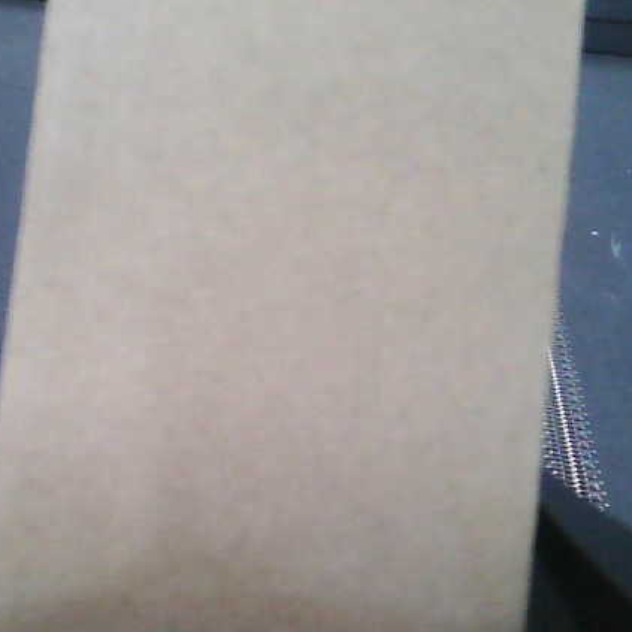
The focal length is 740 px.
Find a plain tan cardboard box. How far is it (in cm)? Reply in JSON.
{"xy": [271, 399], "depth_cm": 7.3}
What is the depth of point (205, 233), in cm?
7.4
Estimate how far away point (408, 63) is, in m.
0.074
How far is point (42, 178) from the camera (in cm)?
7.4
